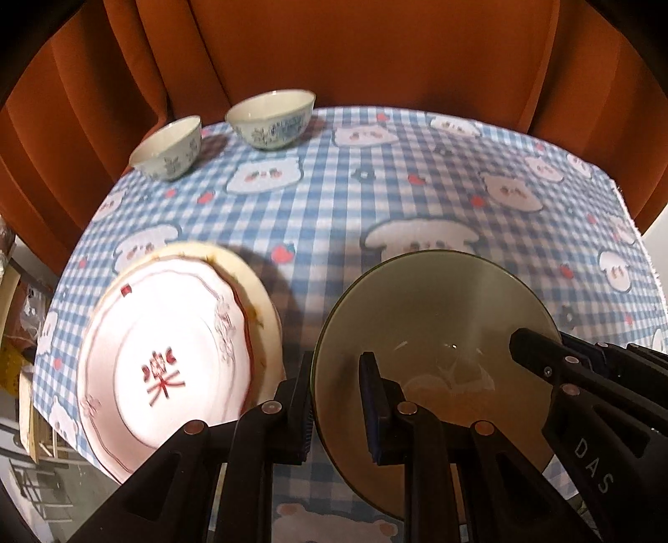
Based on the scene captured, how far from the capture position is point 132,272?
0.168m

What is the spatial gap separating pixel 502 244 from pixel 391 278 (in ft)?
0.610

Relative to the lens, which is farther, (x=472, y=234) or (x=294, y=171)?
(x=294, y=171)

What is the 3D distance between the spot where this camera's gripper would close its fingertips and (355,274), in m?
0.100

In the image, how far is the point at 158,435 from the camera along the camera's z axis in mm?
128

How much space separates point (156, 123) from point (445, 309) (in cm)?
58.3

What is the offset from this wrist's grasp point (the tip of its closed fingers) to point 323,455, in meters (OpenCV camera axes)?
(-0.009, 0.076, 0.020)

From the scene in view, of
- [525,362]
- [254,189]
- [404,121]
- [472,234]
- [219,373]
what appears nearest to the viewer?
[525,362]

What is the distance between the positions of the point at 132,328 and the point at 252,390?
134mm

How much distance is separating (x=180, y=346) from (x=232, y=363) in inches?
2.41

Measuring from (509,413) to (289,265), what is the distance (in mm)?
200

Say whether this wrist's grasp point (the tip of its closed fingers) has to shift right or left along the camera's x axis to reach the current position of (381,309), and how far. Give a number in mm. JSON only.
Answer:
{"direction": "right", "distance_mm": 22}

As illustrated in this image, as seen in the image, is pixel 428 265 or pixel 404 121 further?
pixel 404 121

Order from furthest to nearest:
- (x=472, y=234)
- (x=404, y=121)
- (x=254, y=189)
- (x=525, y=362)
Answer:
(x=404, y=121) > (x=254, y=189) > (x=472, y=234) > (x=525, y=362)

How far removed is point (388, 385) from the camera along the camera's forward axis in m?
0.091

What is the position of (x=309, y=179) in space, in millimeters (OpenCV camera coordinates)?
(-32, -132, 280)

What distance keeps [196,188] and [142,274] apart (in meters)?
0.180

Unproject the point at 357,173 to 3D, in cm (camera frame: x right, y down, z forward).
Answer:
(2.4, -14.0, 28.2)

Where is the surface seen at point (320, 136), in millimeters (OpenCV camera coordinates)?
(-24, -230, 332)

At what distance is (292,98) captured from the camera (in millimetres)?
296

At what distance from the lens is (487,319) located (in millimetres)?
124

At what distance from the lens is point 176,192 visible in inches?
11.52

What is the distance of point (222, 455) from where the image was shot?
6.3cm

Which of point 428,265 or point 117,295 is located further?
point 117,295

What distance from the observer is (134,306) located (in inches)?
6.50

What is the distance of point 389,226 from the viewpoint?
0.240 meters

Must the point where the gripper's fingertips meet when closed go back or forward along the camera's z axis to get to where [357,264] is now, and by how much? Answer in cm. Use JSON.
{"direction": "forward", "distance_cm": 9.0}
